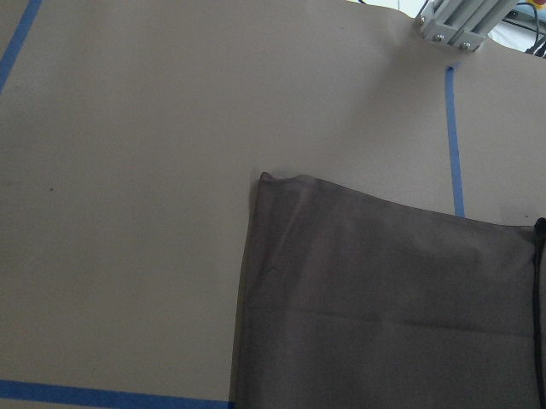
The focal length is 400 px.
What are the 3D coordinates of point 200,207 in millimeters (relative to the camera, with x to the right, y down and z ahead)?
(-57, 0, 309)

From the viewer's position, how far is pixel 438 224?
0.35 meters

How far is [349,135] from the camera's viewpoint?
366 millimetres

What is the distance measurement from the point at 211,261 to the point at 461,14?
34.7cm

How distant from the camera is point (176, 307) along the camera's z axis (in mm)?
278

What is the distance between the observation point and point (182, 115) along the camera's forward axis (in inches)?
13.14

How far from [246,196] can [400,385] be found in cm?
18.4

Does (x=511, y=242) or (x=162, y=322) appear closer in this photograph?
(x=162, y=322)

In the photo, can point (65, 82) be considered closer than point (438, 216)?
Yes

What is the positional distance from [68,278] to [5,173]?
9.2 centimetres

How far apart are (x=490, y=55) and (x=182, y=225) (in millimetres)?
394

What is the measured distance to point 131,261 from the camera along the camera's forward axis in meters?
0.28

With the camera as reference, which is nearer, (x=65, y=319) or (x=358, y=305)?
(x=65, y=319)

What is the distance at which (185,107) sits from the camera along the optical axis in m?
0.34

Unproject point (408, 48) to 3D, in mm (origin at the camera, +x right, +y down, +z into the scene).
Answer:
(143, -169, 421)

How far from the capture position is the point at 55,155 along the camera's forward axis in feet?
0.97

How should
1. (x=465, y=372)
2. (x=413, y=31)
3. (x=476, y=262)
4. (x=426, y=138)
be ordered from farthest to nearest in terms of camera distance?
(x=413, y=31) > (x=426, y=138) > (x=476, y=262) > (x=465, y=372)

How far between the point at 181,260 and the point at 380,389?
0.566 feet

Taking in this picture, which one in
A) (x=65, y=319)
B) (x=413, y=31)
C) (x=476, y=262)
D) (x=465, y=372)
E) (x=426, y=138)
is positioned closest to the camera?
(x=65, y=319)

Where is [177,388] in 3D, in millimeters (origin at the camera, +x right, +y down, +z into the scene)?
(-63, 119, 260)

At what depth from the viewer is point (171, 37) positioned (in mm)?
360

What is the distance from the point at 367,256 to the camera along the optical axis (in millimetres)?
324

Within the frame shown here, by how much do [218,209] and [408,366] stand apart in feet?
0.61
